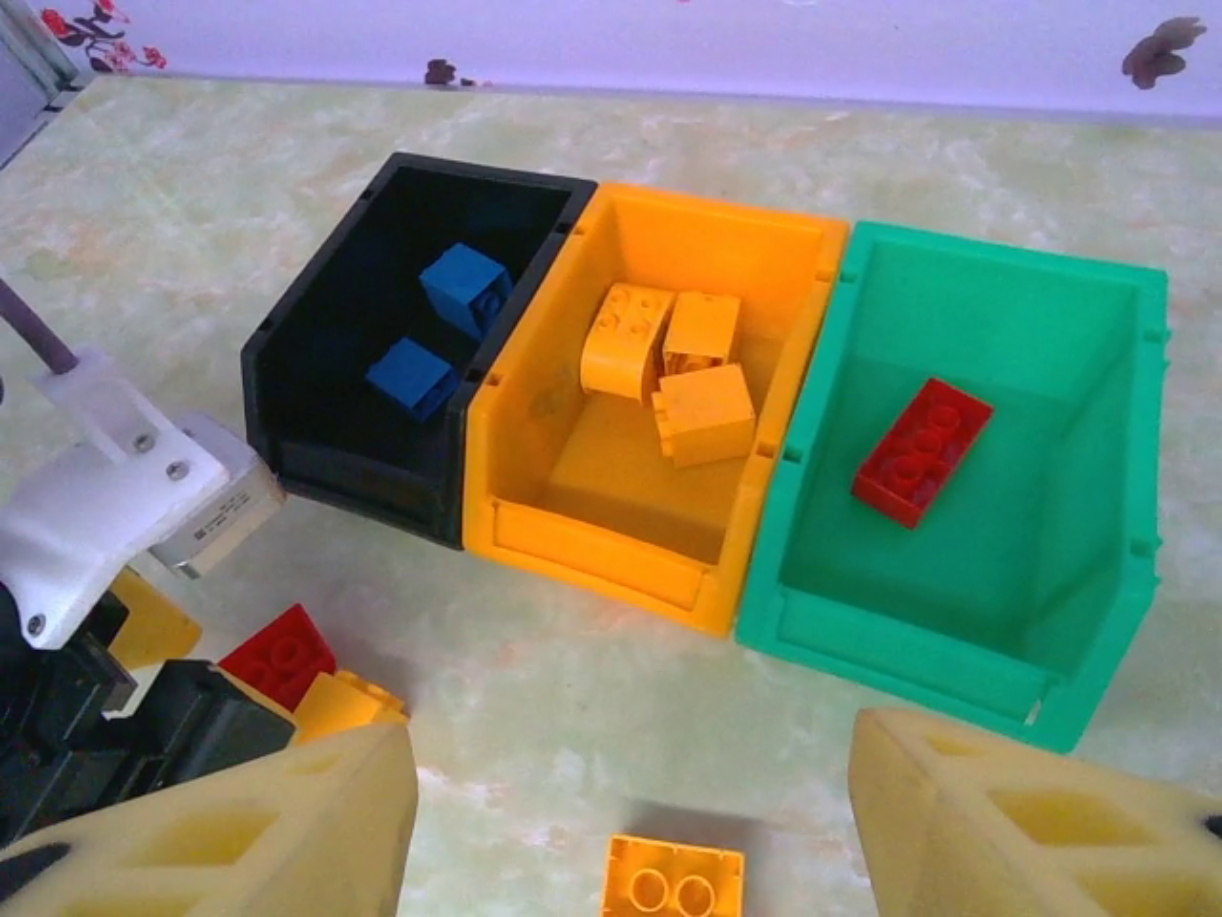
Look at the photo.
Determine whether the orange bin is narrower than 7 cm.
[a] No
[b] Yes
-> [a]
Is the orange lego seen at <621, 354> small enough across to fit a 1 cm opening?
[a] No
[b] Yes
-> [a]
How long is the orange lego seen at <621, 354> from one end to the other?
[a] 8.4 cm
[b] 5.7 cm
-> [b]
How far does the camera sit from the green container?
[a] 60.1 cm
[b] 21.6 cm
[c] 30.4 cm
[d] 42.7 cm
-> [c]
